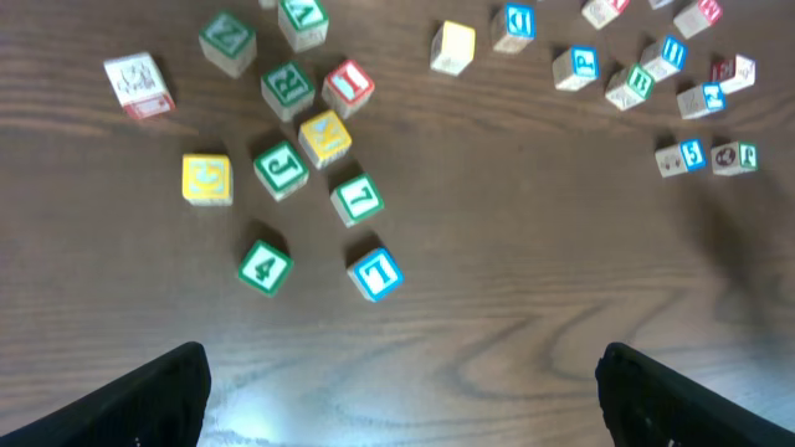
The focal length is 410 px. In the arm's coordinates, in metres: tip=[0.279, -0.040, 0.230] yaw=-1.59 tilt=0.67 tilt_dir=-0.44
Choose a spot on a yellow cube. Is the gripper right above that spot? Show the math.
Yellow cube: pixel (205, 168)
Spot straight below the gripper: (306, 308)
Gap right in the picture ≈ -0.077 m
Gap up in the picture ≈ 0.099 m
Picture right, in the arm's axes = (cos(yaw), sin(yaw)) = (cos(-1.59), sin(-1.59)) = (-0.019, -1.000)
Picture up, in the arm's axes = (-sin(yaw), cos(yaw)) = (1.000, -0.019)
Move = gap right * picture right + gap up * picture up = -0.077 * (-0.019, -1.000) + 0.099 * (1.000, -0.019) = (0.100, 0.075) m
New position = tip + move = (0.279, -0.040) + (0.100, 0.075) = (0.379, 0.035) m
Length of the move = sqrt(0.100^2 + 0.075^2) = 0.125 m
Lined up (within 0.02 m)? 0.125 >= 0.02, so no
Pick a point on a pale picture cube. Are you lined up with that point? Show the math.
Pale picture cube: pixel (133, 73)
Spot straight below the gripper: (306, 308)
Gap right in the picture ≈ -0.127 m
Gap up in the picture ≈ 0.162 m
Picture right, in the arm's axes = (cos(yaw), sin(yaw)) = (cos(-1.59), sin(-1.59)) = (-0.019, -1.000)
Picture up, in the arm's axes = (-sin(yaw), cos(yaw)) = (1.000, -0.019)
Move = gap right * picture right + gap up * picture up = -0.127 * (-0.019, -1.000) + 0.162 * (1.000, -0.019) = (0.164, 0.124) m
New position = tip + move = (0.279, -0.040) + (0.164, 0.124) = (0.443, 0.084) m
Length of the move = sqrt(0.164^2 + 0.124^2) = 0.206 m
Lined up (within 0.02 m)? 0.206 >= 0.02, so no
